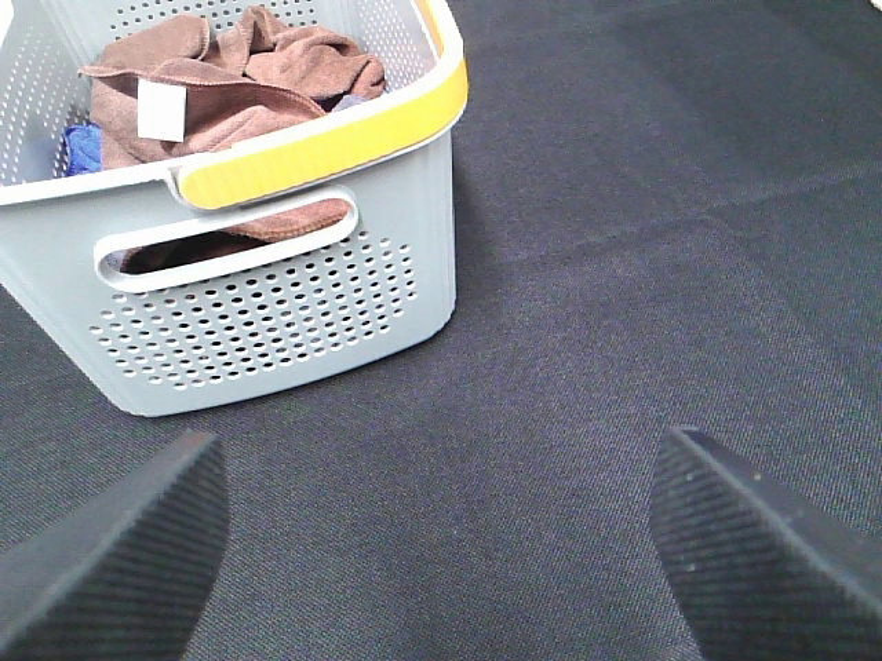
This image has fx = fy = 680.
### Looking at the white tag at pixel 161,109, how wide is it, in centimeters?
2.8 cm.

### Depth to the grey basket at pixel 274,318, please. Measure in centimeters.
37.2 cm.

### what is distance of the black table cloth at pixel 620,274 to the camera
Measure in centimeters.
47.5 cm.

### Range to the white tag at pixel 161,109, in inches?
16.3 in.

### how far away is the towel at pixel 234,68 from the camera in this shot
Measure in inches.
23.0 in.

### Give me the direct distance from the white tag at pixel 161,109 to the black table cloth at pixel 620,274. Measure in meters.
0.316 m.

